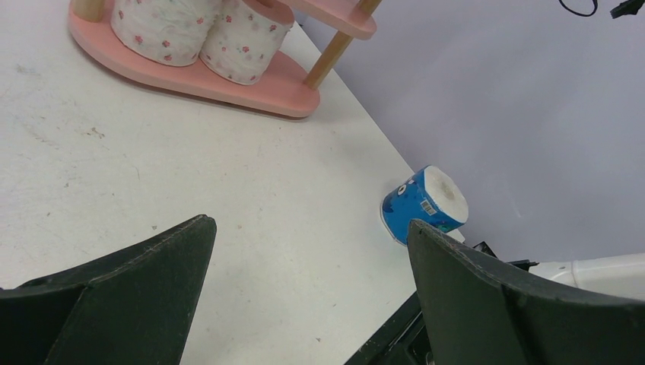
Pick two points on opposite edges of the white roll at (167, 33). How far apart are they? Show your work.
Physical size ≈ 11.1 cm
Opposite edges: (115, 33), (207, 33)
Apparent size = 207 - 115 = 92 px
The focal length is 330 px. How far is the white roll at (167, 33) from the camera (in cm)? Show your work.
Distance from the camera = focal length · physical size / apparent size = 330 · 11.1 / 92 = 39.8 cm
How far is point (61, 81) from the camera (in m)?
0.366
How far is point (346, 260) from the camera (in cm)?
46.3
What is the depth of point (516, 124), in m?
0.656
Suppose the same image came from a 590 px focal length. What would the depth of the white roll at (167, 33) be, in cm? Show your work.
Distance from the camera = focal length · physical size / apparent size = 590 · 11.1 / 92 = 71.2 cm
